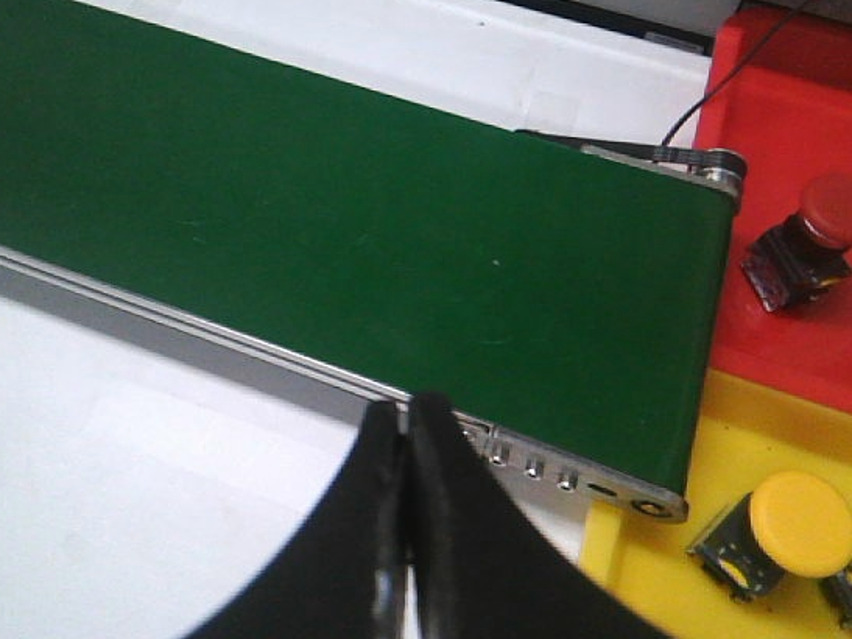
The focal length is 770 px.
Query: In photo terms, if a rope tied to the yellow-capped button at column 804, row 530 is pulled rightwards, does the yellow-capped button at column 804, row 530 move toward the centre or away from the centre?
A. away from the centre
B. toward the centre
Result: A.
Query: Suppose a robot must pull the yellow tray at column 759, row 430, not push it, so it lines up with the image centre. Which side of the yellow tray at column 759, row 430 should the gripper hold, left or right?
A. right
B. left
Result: B.
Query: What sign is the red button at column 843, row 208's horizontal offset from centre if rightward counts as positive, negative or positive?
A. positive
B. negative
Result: A.
